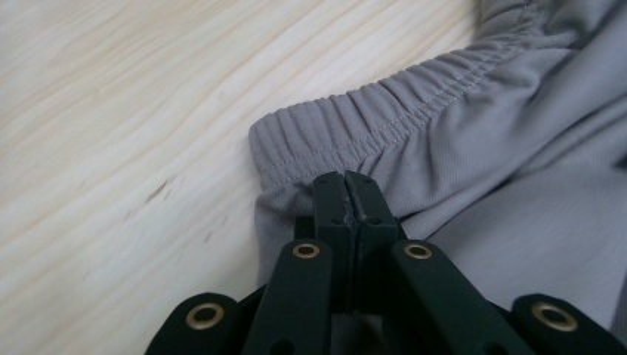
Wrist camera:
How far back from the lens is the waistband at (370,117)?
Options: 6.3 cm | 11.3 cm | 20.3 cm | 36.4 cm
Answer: 11.3 cm
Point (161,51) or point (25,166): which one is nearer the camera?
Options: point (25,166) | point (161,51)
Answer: point (25,166)
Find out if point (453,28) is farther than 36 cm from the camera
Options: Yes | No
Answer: No
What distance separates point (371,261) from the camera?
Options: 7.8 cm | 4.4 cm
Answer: 7.8 cm
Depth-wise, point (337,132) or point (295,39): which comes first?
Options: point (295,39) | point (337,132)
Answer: point (337,132)
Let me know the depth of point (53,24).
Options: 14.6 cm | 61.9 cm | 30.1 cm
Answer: 14.6 cm
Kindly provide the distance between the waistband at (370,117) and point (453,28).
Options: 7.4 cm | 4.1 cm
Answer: 7.4 cm
